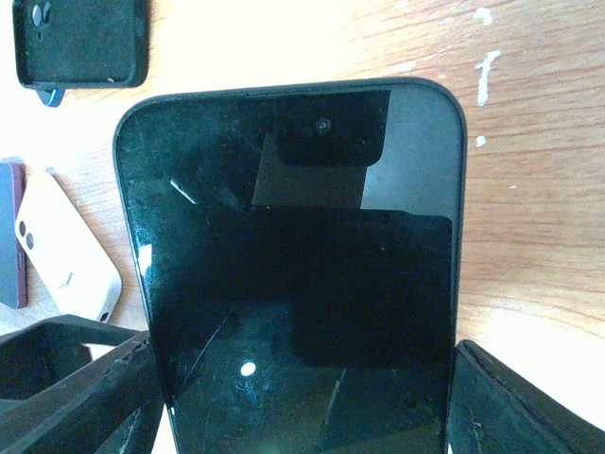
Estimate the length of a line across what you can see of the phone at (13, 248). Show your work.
Real span: about 14.4 cm
Edges: (13, 163), (13, 307)
Span in pixels = 307 - 163 = 144 px
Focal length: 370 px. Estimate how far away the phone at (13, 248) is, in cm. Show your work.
Depth = focal length * real span / span in pixels = 370 * 14.4 / 144 = 37.0 cm
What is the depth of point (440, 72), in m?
0.152
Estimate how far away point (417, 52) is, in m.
0.156
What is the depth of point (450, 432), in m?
0.091
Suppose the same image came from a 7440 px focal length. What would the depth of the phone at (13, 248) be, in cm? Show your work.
Depth = focal length * real span / span in pixels = 7440 * 14.4 / 144 = 744.0 cm
